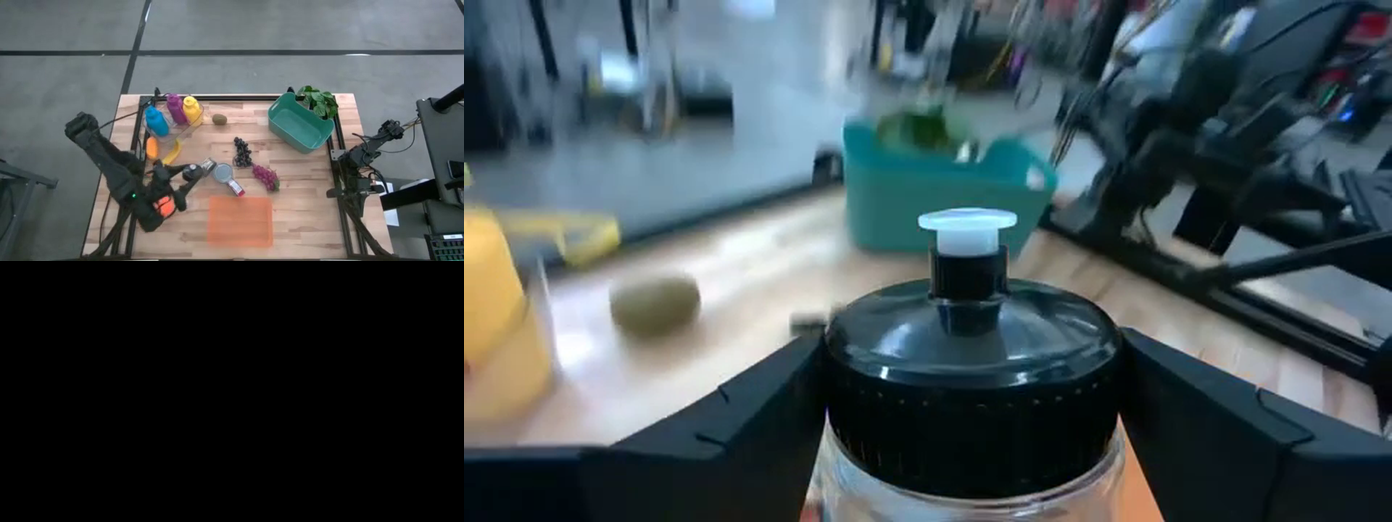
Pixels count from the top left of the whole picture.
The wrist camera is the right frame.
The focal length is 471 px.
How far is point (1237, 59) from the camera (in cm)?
49.7
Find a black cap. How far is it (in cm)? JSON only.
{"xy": [970, 348], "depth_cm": 8.4}
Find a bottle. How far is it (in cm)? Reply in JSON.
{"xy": [972, 462], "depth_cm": 7.8}
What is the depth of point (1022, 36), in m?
5.423
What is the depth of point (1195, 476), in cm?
7.6
